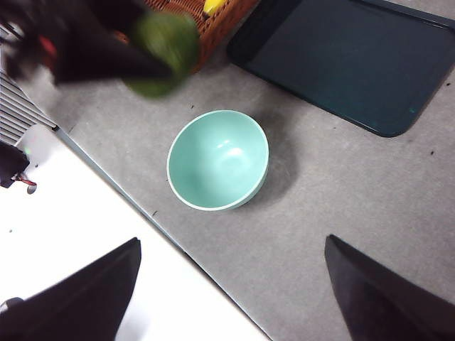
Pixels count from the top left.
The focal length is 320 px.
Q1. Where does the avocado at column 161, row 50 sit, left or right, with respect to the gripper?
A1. left

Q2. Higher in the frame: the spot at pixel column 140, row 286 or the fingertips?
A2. the fingertips

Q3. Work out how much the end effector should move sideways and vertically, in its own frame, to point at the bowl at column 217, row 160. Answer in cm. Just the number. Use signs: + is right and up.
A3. -2, -6

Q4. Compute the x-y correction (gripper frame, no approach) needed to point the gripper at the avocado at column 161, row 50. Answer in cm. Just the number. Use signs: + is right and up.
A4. -5, 7

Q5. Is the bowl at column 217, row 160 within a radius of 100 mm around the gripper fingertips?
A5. no

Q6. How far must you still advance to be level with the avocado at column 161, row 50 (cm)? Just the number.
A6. 15

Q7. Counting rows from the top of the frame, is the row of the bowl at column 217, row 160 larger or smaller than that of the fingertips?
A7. smaller

